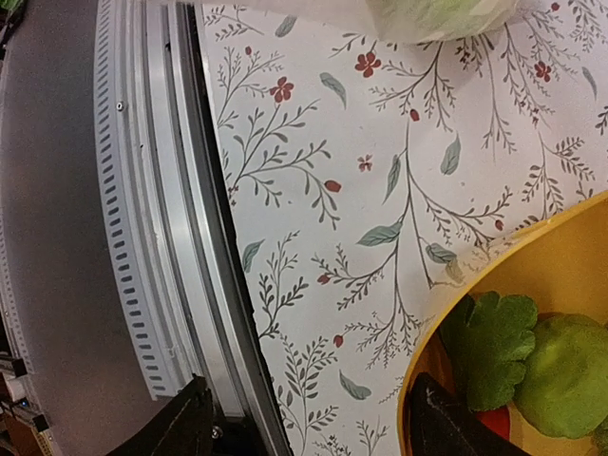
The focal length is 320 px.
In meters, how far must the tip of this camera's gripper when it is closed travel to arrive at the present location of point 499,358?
0.097

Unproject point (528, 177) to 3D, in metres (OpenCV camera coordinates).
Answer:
(0.139, -0.030, 0.167)

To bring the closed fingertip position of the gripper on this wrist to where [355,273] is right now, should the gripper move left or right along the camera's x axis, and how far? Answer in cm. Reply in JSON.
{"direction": "right", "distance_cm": 3.1}

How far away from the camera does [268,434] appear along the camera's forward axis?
0.749 ft

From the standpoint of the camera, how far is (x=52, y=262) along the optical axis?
323 mm

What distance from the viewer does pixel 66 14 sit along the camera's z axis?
0.325m

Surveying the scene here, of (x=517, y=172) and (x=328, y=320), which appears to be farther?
(x=328, y=320)

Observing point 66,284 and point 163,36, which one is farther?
point 66,284

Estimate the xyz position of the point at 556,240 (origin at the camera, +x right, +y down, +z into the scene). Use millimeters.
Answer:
(145, 9, 148)

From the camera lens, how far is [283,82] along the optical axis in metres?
0.216

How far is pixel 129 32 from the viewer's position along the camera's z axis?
0.887 feet

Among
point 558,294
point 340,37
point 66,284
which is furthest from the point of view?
point 66,284

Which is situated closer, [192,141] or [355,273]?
[355,273]

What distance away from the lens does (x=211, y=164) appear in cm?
24.4

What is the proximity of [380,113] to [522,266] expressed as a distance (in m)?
0.128

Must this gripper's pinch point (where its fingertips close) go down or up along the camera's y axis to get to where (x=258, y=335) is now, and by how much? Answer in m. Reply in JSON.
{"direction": "down", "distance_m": 0.029}

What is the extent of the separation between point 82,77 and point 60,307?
28.7 centimetres

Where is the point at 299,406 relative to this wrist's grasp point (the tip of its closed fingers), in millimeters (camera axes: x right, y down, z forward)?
(-6, 84, 127)

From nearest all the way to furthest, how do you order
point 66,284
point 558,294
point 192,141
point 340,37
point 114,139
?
point 558,294
point 340,37
point 192,141
point 114,139
point 66,284

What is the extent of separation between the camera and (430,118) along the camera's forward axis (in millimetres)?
186

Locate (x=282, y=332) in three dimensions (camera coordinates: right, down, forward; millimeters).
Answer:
(-16, 76, 222)

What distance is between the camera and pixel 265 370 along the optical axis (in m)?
0.234

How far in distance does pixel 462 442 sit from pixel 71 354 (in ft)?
1.454

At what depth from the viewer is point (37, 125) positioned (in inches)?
13.28

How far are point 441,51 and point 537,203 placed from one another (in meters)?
0.116

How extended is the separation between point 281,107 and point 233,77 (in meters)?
0.052

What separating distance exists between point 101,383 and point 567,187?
0.480 metres
